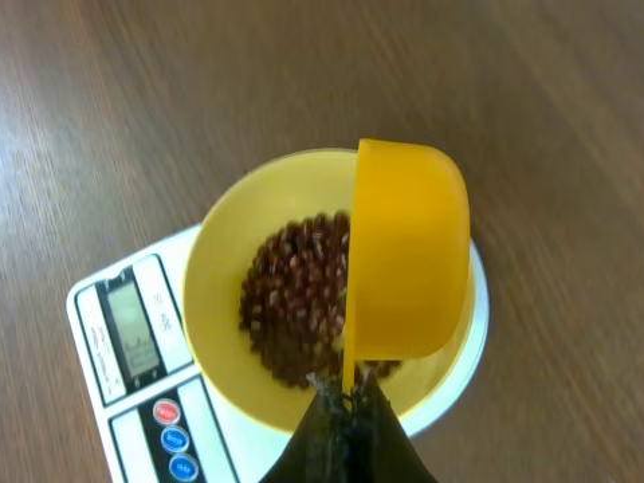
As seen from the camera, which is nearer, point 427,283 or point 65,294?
point 427,283

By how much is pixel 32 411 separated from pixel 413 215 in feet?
0.849

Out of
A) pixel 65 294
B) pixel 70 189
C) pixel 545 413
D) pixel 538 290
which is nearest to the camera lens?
pixel 545 413

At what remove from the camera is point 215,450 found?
220 millimetres

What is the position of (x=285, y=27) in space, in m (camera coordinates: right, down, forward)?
(-0.027, -0.161, 0.328)

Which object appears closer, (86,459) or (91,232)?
(86,459)

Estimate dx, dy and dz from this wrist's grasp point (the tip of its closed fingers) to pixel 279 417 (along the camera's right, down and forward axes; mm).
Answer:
(-23, 33, 75)

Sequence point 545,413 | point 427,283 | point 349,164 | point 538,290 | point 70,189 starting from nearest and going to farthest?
point 427,283
point 349,164
point 545,413
point 538,290
point 70,189

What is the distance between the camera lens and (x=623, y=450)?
221mm

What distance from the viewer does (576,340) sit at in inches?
9.48

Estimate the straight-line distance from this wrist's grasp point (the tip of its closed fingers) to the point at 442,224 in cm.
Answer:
4.7

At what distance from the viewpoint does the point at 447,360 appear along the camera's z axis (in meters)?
0.166

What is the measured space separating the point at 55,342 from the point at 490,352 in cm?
25.4

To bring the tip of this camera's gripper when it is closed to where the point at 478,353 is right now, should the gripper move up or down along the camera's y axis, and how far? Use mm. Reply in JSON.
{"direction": "down", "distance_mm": 22}

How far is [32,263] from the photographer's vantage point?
0.285 metres

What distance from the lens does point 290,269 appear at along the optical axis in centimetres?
21.6

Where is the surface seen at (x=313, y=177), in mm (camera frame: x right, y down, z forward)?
(-4, -30, 203)

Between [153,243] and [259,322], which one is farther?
[153,243]

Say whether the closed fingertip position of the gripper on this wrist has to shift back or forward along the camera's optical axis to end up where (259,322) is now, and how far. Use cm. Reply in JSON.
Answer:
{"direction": "forward", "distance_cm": 11.6}

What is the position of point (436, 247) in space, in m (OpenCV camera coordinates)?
(0.028, 0.001, 0.106)

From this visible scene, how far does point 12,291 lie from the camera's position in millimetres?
280

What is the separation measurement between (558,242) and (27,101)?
1.233 feet

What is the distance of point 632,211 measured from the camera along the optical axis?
262mm

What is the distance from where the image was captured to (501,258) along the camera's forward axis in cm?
25.9

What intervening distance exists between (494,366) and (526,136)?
15.5 cm

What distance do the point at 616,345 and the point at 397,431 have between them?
234 mm

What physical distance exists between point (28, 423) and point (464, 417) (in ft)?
0.796
